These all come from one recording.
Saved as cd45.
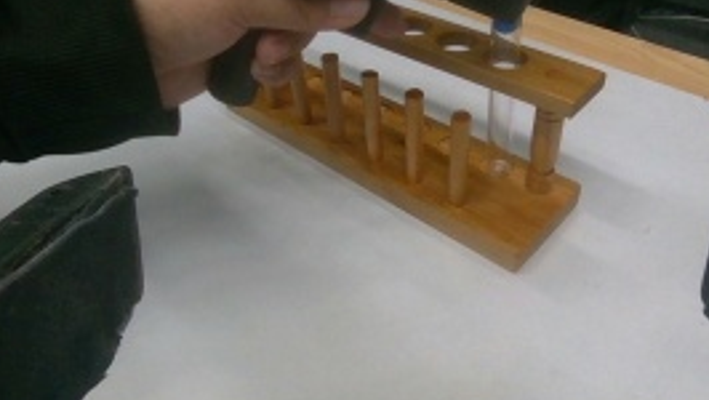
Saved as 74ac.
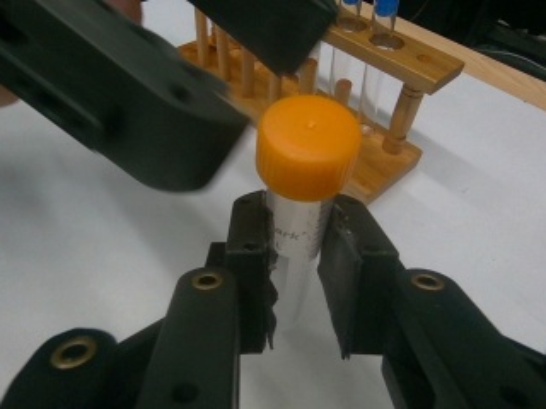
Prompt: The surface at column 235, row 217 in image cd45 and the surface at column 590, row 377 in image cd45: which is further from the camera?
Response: surface at column 235, row 217 in image cd45

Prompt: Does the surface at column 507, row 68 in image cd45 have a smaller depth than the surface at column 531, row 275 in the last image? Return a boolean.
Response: false

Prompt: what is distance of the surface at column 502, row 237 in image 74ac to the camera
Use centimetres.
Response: 25.0

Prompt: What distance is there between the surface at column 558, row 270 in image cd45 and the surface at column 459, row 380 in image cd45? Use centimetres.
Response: 8.2

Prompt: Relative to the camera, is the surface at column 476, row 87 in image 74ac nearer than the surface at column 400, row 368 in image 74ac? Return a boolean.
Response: false

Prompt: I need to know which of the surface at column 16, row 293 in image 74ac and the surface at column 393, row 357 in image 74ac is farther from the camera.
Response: surface at column 16, row 293 in image 74ac

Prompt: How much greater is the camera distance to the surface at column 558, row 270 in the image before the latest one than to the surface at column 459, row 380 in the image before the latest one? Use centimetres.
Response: 4.1

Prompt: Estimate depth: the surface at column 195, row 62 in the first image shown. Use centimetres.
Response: 24.8

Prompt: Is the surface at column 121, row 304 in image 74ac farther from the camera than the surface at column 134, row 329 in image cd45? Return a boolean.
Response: false

